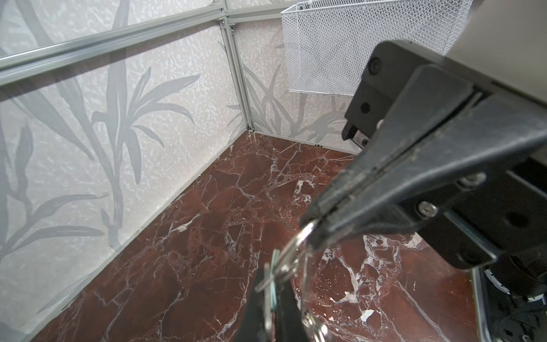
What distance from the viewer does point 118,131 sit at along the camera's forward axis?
46.3 centimetres

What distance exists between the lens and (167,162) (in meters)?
0.590

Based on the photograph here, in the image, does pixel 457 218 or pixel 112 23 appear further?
pixel 112 23

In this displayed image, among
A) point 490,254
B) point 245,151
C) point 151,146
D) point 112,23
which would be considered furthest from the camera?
point 245,151

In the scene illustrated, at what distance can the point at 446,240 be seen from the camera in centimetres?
9.7

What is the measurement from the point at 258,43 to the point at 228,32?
103mm

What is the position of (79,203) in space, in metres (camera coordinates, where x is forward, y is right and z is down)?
(0.429, -0.434, 0.069)

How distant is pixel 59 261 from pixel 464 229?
670 mm

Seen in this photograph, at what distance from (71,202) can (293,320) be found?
0.570 meters

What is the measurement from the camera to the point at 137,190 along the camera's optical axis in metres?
0.530

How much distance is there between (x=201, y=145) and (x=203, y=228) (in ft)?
0.979

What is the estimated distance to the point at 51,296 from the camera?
42.3 centimetres

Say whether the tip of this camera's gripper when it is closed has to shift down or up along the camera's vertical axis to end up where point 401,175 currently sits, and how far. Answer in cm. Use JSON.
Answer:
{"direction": "up", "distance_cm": 4.9}

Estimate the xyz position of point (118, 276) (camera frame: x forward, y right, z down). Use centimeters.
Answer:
(44.3, -35.8, 22.9)

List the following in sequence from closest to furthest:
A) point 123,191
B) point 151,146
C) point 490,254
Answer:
point 490,254, point 123,191, point 151,146

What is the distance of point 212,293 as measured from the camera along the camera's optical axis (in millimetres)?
392

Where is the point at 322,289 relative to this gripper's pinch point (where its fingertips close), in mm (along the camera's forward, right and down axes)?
(275, 98, 165)

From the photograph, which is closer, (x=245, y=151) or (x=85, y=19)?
(x=85, y=19)

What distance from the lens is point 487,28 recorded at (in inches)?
3.15

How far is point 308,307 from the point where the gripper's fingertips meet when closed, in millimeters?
323

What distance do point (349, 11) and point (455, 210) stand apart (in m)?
0.488

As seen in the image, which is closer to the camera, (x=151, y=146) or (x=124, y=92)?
(x=124, y=92)

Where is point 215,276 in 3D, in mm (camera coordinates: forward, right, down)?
(414, -124, 214)

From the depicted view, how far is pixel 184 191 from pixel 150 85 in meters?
0.295

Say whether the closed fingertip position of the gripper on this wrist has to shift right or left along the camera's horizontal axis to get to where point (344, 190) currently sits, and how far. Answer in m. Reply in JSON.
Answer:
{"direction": "right", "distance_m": 0.023}

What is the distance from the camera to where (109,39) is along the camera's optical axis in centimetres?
38.6

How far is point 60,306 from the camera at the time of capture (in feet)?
1.363
